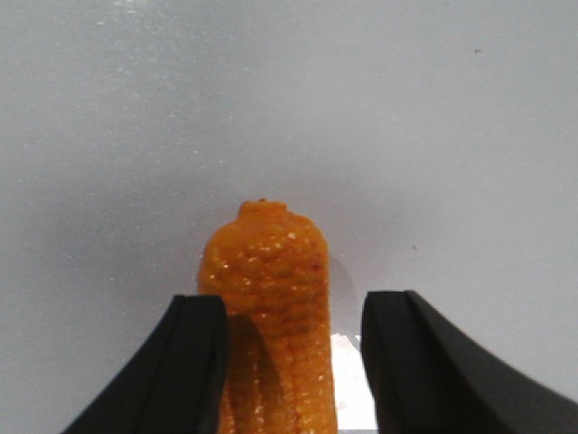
Query: For the spot at pixel (305, 210) and the spot at pixel (276, 359), whose distance to the camera is larger? Answer in a sentence.
Result: The more distant is the spot at pixel (305, 210).
Query: For the spot at pixel (273, 284) and the spot at pixel (335, 279), whose distance to the camera is larger? Answer in a sentence.
Result: The more distant is the spot at pixel (335, 279).
Query: Length of the straight line joining the spot at pixel (569, 209) and the spot at pixel (223, 86)? Tell me briefly.
Result: roughly 14.8 centimeters
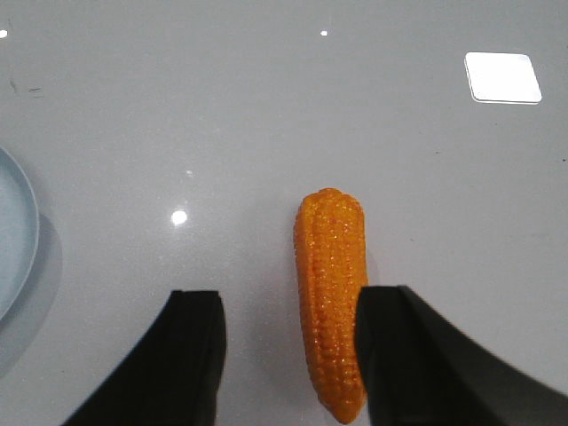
Query: For the spot at pixel (212, 234) and the spot at pixel (102, 376), whose distance to the camera is larger? Answer in a sentence.
Result: The more distant is the spot at pixel (212, 234).
Query: For the spot at pixel (80, 393) and the spot at pixel (136, 35), whose distance to the camera is larger? Answer in a sentence.
Result: The more distant is the spot at pixel (136, 35).
Query: Length of the straight line joining the spot at pixel (102, 376) and the spot at pixel (136, 35)? Tell me briefly.
Result: roughly 31.4 centimeters
